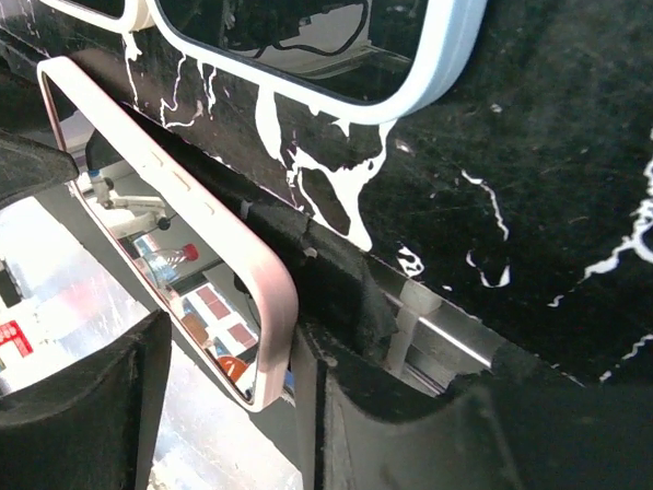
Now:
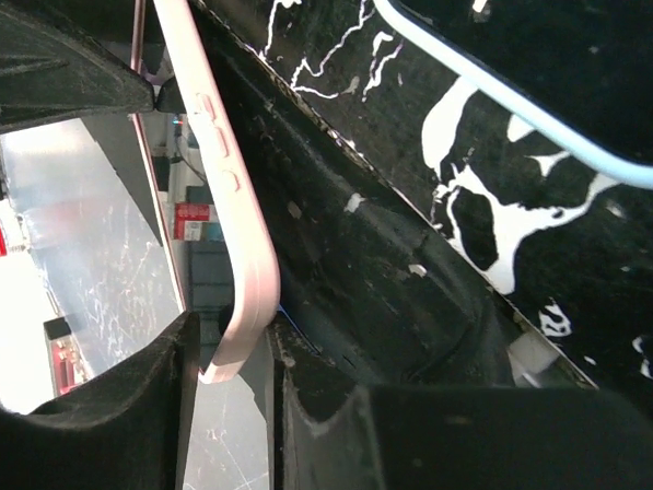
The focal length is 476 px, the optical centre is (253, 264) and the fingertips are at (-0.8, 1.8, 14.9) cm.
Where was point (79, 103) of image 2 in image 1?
[9, 190]
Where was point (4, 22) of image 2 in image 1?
out of view
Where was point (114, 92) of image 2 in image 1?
[37, 170]
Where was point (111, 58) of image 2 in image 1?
[23, 141]
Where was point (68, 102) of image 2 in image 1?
out of view
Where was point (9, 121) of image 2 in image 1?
out of view
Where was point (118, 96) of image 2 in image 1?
[42, 173]
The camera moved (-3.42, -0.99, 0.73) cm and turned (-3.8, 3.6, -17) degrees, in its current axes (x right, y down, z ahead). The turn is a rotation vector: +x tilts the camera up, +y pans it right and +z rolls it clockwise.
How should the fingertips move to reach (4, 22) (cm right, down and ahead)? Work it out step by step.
Match in image 1: out of view, so can't triangulate
Depth ≈ 15.1 cm
Right of the camera ≈ -8.0 cm
Down from the camera ≈ -7.8 cm
From the fingertips = (right, down, depth) − fingertips = (-8.0, -7.8, 15.1) − (-0.8, 1.8, 14.9) = (-7.2, -9.6, 0.2) cm
Between the fingers? no
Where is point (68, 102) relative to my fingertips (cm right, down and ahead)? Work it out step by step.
Match in image 1: out of view, so can't triangulate
Depth ≈ 17.9 cm
Right of the camera = (x − centre x) × depth / focal length = (68 − 253) × 17.9 / 476 = -7.0 cm
Down from the camera = (y − centre y) × depth / focal length = (102 − 264) × 17.9 / 476 = -6.1 cm
From the fingertips = (right, down, depth) − fingertips = (-7.0, -6.1, 17.9) − (-0.8, 1.8, 14.9) = (-6.2, -7.9, 3.0) cm
Between the fingers? no
